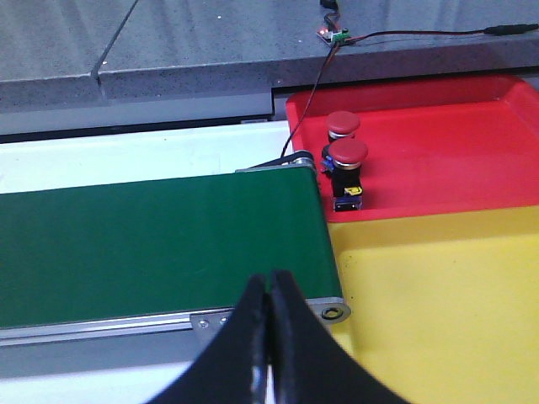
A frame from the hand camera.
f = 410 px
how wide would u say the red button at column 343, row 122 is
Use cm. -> 3.5
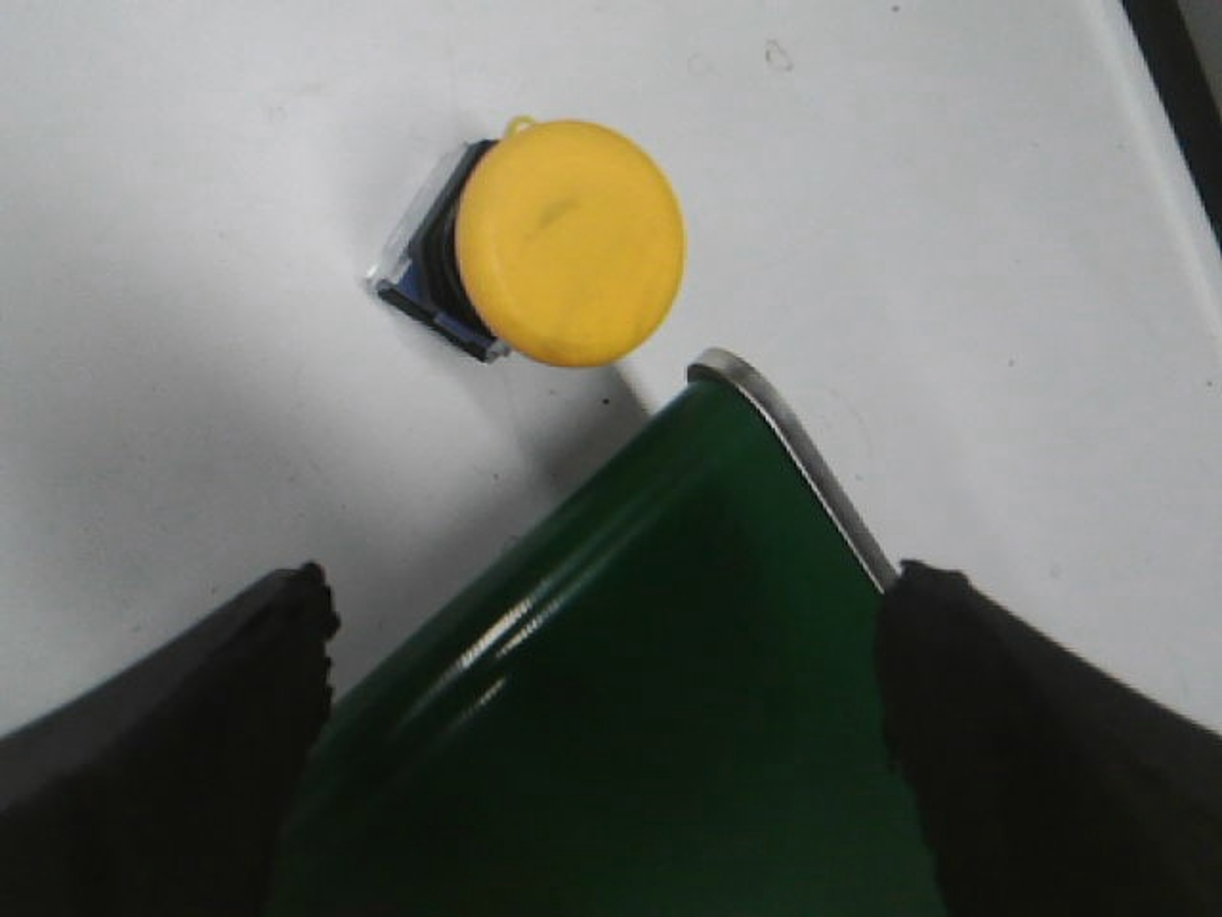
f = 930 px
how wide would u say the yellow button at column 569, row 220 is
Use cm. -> 3.7
